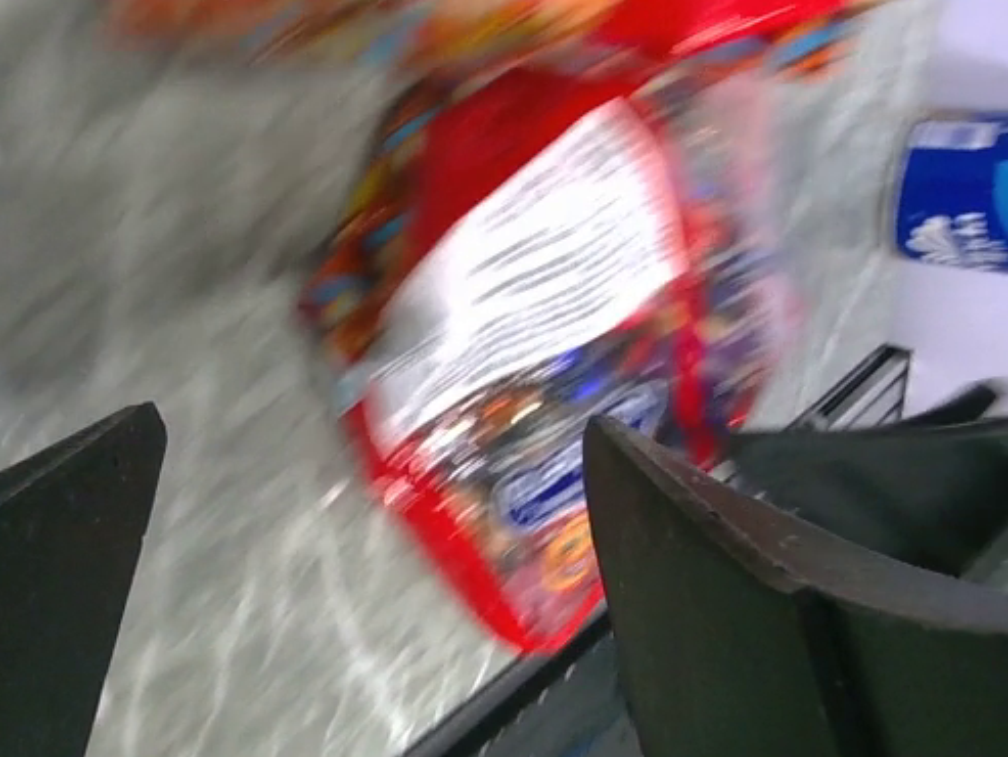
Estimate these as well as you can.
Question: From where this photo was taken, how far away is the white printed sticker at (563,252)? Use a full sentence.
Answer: The white printed sticker at (563,252) is at a depth of 0.213 m.

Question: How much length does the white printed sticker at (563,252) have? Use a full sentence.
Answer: Taking its longest dimension, the white printed sticker at (563,252) measures about 0.106 m.

